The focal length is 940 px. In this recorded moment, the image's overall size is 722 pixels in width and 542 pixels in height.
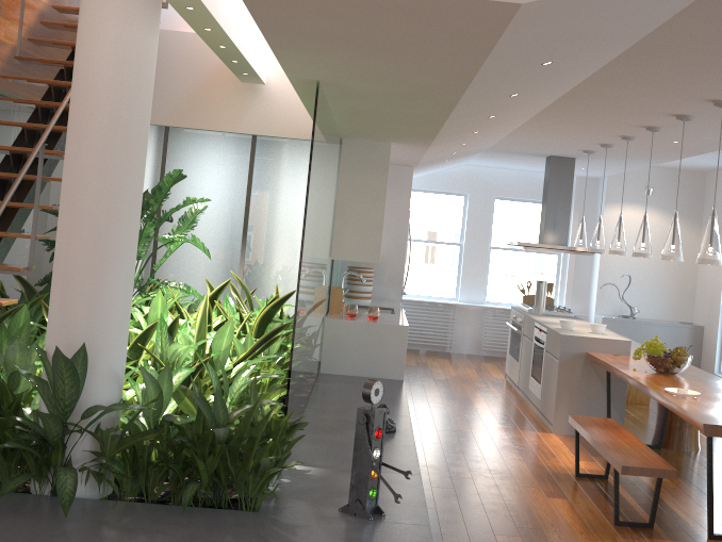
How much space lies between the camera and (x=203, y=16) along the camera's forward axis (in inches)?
218

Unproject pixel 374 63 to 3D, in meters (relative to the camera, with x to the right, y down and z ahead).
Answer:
(0.06, -0.89, 4.01)

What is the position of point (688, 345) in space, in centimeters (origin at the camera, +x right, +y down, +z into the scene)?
(413, 94, 1173)

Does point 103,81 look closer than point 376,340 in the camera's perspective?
Yes

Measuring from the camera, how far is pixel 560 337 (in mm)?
7860

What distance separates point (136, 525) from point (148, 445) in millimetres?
369

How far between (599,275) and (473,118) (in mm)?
6602

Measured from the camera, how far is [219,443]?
3.98 m

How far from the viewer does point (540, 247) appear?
31.9 feet

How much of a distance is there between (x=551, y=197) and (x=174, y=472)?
682 cm

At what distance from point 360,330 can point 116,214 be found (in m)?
3.88

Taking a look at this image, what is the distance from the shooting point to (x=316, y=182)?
17.0ft

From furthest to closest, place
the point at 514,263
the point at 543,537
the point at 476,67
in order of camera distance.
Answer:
1. the point at 514,263
2. the point at 543,537
3. the point at 476,67

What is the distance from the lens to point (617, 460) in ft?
17.5

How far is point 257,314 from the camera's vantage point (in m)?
7.52

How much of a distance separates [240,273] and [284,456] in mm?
4459

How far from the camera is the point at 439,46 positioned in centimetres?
349

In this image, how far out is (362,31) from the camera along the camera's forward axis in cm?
337

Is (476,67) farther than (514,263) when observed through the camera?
No

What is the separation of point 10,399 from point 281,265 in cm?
439

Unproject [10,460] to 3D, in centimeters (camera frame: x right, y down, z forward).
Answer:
(-139, 75, 390)

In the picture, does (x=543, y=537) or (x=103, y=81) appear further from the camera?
(x=543, y=537)

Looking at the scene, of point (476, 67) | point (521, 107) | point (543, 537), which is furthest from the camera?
point (521, 107)
